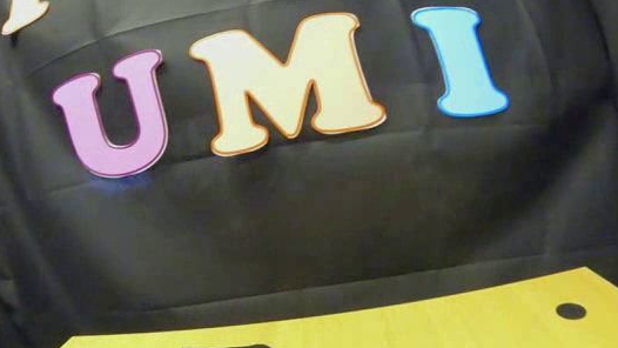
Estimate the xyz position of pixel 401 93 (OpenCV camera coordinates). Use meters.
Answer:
(0.185, -0.195, 0.766)

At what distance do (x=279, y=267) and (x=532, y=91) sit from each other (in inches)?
28.68

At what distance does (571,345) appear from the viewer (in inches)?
15.51

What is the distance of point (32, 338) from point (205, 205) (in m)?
0.63

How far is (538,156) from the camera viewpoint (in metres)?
0.78

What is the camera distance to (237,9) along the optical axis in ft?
2.49

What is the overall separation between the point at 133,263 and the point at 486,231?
80.3cm

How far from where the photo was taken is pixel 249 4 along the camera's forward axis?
75.9 cm

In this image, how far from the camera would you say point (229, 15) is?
0.76 metres

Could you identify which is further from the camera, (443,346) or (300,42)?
(300,42)

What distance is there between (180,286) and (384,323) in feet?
1.56

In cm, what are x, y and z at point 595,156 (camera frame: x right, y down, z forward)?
(69.5, -11.3, 77.1)

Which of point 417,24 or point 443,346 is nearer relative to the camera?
point 443,346

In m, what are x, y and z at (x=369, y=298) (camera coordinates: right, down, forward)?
(0.138, 0.302, 0.806)

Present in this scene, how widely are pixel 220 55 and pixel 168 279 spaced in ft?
1.84

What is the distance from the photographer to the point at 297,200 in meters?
0.79

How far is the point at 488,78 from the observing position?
2.484 feet

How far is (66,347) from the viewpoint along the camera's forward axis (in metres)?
0.58

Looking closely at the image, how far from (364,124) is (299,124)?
5.07 inches

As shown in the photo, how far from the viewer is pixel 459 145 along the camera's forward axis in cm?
77.5
